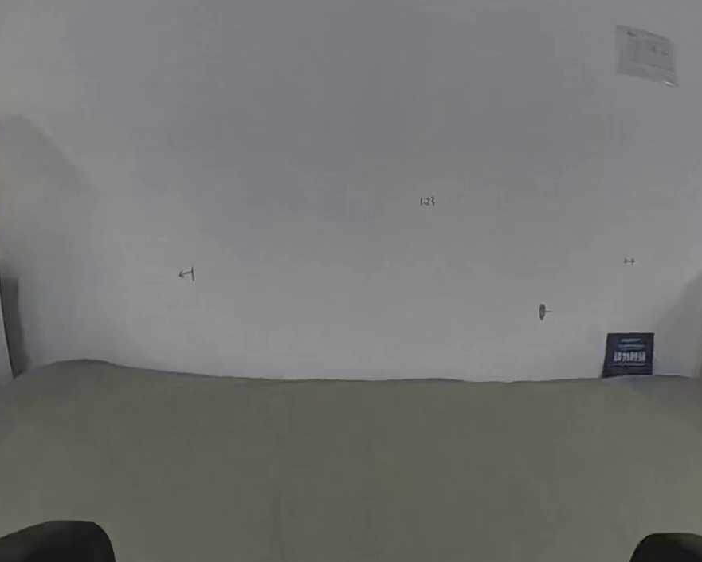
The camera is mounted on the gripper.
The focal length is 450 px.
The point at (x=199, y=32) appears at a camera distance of 1087 millimetres.
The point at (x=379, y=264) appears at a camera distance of 1165 millimetres.
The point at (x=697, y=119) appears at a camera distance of 1079 millimetres.
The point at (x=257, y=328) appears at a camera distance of 1194 millimetres.
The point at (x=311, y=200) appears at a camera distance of 1148 millimetres.
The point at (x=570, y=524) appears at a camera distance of 518 millimetres.
